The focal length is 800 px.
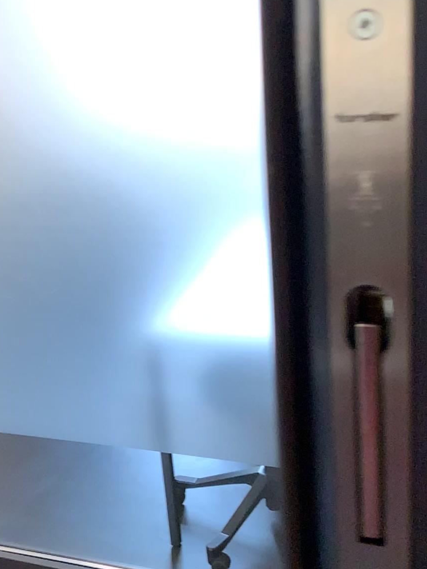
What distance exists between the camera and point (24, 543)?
258 centimetres

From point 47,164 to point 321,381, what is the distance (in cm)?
169

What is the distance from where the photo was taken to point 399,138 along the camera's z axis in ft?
0.92

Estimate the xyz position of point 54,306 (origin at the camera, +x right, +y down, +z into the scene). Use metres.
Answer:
(-0.41, 0.06, 2.04)

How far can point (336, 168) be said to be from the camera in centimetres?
29

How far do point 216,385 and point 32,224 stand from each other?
0.61 m

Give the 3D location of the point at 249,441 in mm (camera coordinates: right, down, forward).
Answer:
(87, 385, 1980)

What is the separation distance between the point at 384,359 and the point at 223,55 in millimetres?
1469

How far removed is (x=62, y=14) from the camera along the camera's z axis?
177 centimetres

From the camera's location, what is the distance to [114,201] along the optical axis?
1886mm

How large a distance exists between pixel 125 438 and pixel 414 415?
182cm

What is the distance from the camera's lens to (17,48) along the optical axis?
1.83 metres

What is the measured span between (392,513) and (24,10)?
1.71 metres

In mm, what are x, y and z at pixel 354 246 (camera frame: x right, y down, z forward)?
(51, -14, 295)

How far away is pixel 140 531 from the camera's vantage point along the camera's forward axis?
261cm

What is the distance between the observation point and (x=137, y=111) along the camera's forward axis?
5.88 feet

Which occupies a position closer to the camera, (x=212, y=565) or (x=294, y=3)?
(x=294, y=3)

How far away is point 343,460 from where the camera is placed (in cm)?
32

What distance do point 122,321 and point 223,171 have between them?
0.48 m
